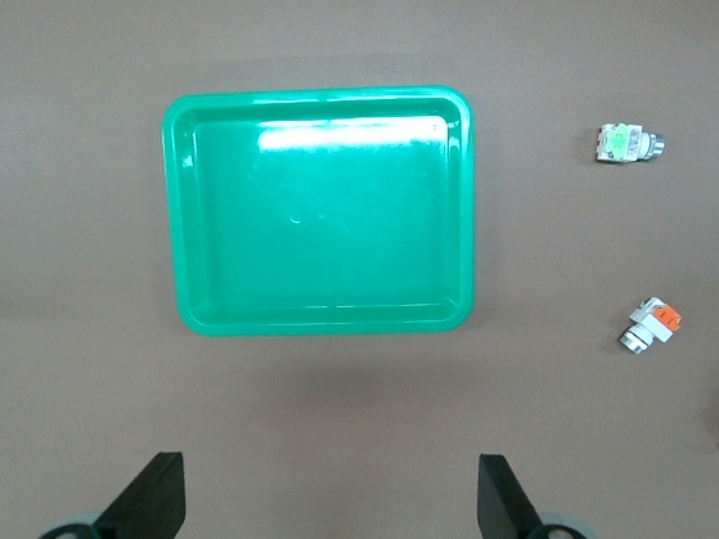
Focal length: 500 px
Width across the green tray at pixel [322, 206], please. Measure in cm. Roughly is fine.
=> 33 cm
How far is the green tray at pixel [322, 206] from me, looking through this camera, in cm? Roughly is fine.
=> 57 cm
